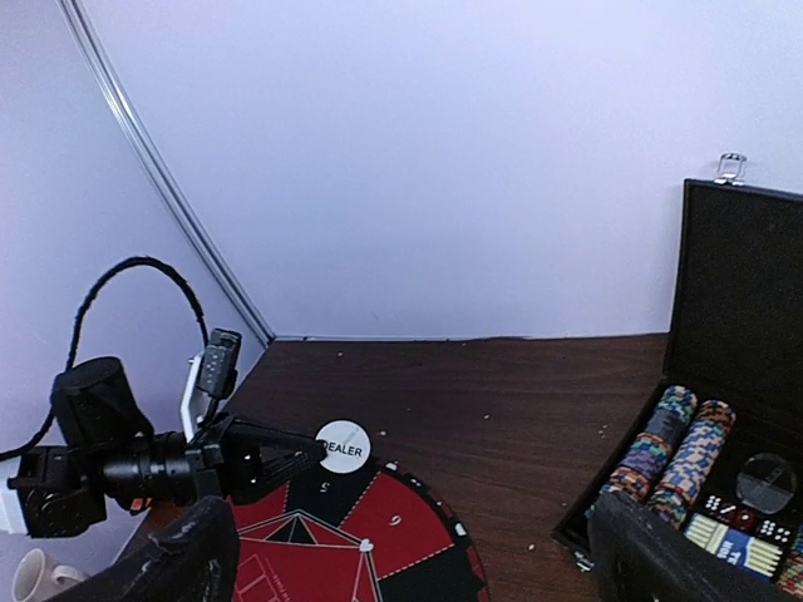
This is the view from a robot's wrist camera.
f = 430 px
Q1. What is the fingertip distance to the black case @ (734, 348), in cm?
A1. about 39.1 centimeters

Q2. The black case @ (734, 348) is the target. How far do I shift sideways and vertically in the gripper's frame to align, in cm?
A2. 31.4 centimeters right, 8.7 centimeters down

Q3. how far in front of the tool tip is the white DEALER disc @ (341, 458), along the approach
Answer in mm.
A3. about 194 millimeters

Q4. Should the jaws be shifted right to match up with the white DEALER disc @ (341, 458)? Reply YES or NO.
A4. NO

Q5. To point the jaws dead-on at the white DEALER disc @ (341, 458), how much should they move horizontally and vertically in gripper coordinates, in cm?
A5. 5.6 centimeters left, 17.1 centimeters down

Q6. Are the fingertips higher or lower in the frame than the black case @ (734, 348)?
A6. lower

